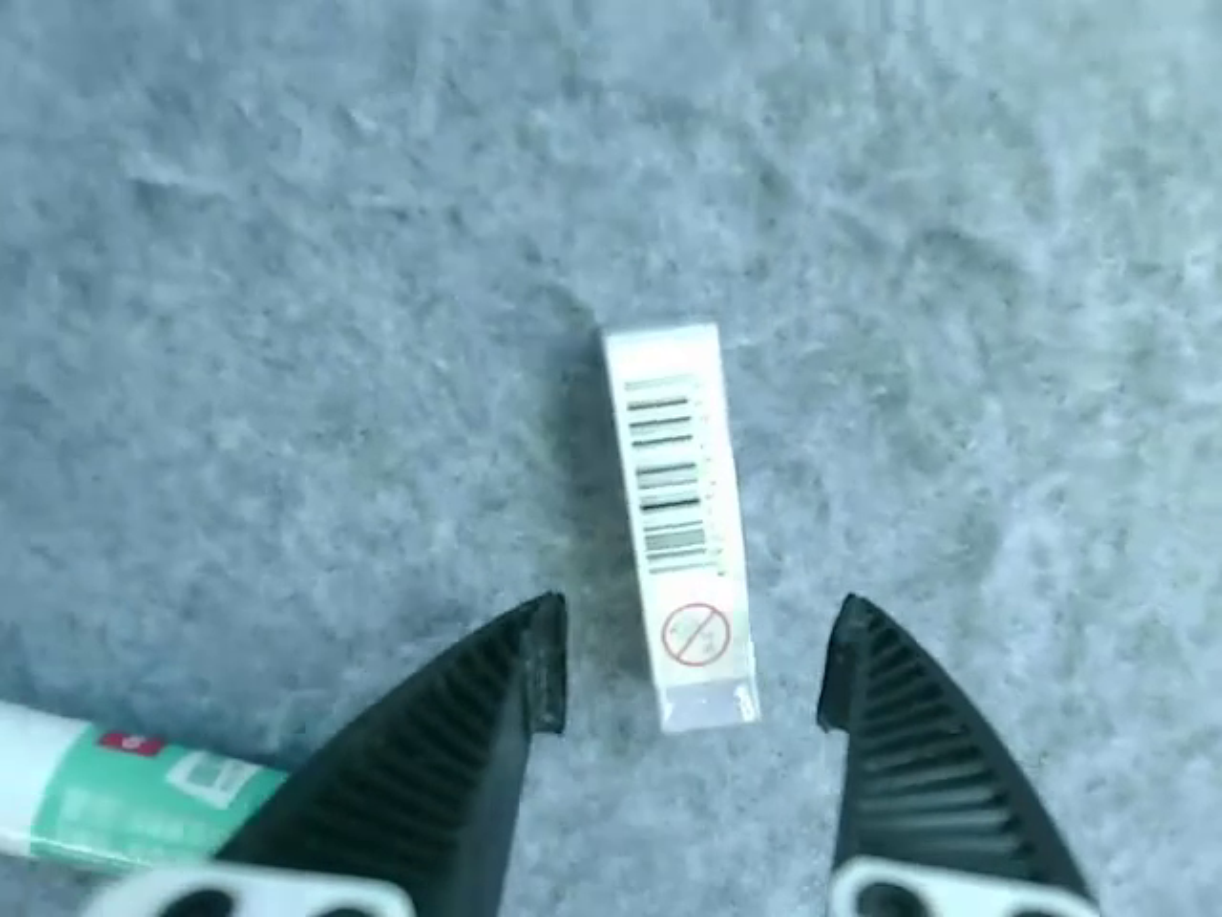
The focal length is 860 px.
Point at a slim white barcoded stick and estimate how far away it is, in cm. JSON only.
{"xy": [663, 371], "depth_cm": 12.0}
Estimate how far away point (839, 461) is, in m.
0.137
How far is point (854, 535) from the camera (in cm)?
14.1
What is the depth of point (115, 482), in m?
0.128
